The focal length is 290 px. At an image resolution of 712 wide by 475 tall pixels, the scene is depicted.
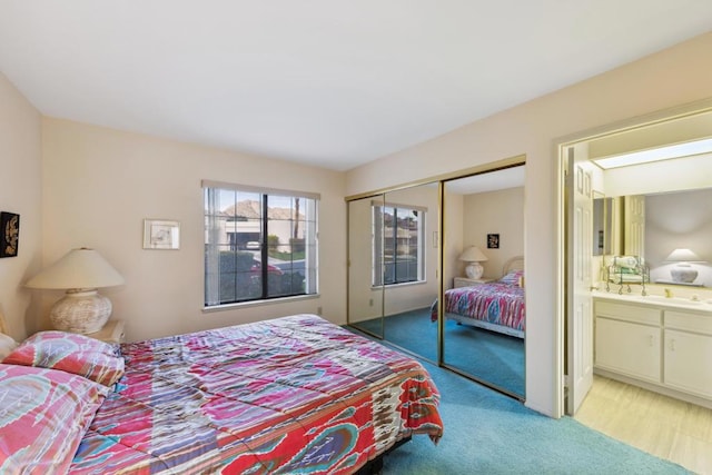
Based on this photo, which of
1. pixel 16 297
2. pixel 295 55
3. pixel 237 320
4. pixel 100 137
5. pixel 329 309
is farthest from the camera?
pixel 329 309

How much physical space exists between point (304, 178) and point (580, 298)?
3510 millimetres

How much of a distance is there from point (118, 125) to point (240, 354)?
2580mm

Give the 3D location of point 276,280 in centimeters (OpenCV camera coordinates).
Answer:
(-113, 62, 409)

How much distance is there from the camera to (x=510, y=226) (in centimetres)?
269

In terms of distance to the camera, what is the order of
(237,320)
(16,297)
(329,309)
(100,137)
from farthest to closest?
(329,309) > (237,320) > (100,137) > (16,297)

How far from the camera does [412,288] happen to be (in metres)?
3.87

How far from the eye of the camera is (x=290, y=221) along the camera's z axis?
4227mm

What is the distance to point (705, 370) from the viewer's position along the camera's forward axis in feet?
7.62

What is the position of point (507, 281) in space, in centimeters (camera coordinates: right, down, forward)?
(145, 42, 274)

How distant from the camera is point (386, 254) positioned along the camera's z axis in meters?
4.12

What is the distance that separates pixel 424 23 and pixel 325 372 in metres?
2.07

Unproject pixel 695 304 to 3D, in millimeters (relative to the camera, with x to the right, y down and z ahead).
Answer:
(2951, 580, 2498)

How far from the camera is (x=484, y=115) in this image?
264cm

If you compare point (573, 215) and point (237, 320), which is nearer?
point (573, 215)

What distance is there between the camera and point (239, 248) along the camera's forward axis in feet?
12.4

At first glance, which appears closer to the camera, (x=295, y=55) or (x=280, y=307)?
(x=295, y=55)

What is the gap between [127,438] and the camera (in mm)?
1171

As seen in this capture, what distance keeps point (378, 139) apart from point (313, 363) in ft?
7.96

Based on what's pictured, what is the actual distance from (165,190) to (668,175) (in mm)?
5238

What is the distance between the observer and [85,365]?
1.53m

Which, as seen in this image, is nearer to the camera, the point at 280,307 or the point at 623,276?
the point at 623,276

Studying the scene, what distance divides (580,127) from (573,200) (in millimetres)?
547
